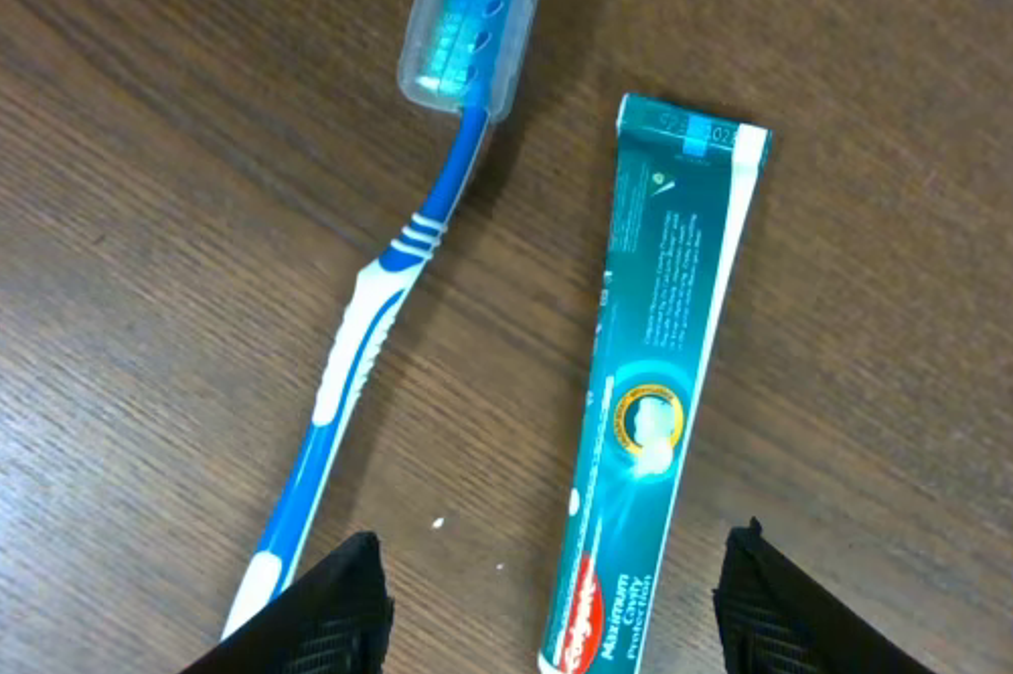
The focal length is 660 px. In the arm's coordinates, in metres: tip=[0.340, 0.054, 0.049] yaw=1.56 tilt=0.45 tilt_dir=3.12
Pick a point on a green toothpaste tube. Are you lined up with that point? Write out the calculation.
Green toothpaste tube: pixel (689, 158)
Spot straight below the gripper: (553, 476)
Gap right in the image ~ 0.029 m
Gap up in the image ~ 0.072 m
Image right, in the arm's axes = (cos(yaw), sin(yaw)) = (cos(1.56), sin(1.56)) = (0.011, 1.000)
Image up, in the arm's axes = (-sin(yaw), cos(yaw)) = (-1.000, 0.011)
Move = gap right * image right + gap up * image up = 0.029 * (0.011, 1.000) + 0.072 * (-1.000, 0.011) = (-0.072, 0.030) m
New position = tip + move = (0.340, 0.054) + (-0.072, 0.030) = (0.268, 0.084) m
Distance to move = sqrt((-0.072)**2 + 0.030**2) = 0.078 m
Lined up (within 0.02 m)? 0.078 >= 0.02, so no
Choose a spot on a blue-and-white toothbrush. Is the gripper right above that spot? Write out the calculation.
Blue-and-white toothbrush: pixel (473, 7)
Spot straight below the gripper: (553, 476)
Gap right in the image ~ -0.018 m
Gap up in the image ~ 0.102 m
Image right, in the arm's axes = (cos(yaw), sin(yaw)) = (cos(1.56), sin(1.56)) = (0.011, 1.000)
Image up, in the arm's axes = (-sin(yaw), cos(yaw)) = (-1.000, 0.011)
Move = gap right * image right + gap up * image up = -0.018 * (0.011, 1.000) + 0.102 * (-1.000, 0.011) = (-0.102, -0.017) m
New position = tip + move = (0.340, 0.054) + (-0.102, -0.017) = (0.238, 0.037) m
Distance to move = sqrt((-0.102)**2 + (-0.017)**2) = 0.103 m
Lined up (within 0.02 m)? 0.103 >= 0.02, so no
